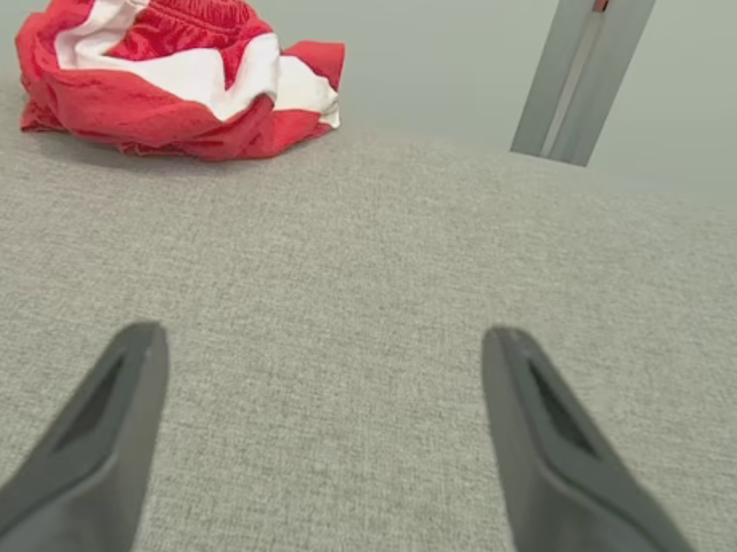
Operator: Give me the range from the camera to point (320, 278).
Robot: I'd estimate 30.5 cm.
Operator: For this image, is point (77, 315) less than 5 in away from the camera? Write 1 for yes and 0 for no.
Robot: 0
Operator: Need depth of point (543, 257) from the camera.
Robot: 35.7 cm.
